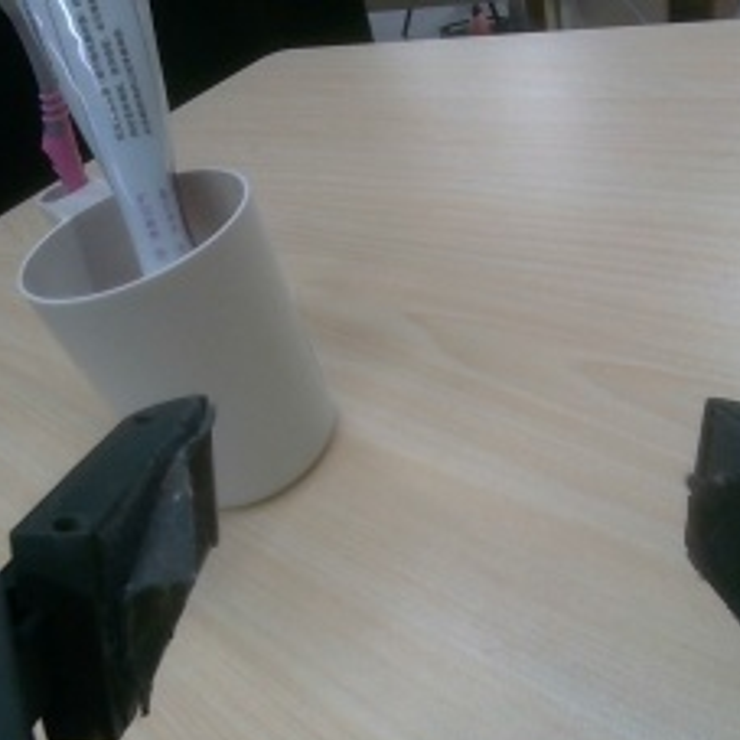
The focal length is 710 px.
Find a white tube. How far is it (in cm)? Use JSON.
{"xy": [96, 37], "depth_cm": 20.2}
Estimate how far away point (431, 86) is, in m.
0.515
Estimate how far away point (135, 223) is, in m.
0.212
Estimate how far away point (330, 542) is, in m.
0.233
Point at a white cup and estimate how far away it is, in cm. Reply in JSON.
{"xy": [187, 330], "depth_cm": 20.4}
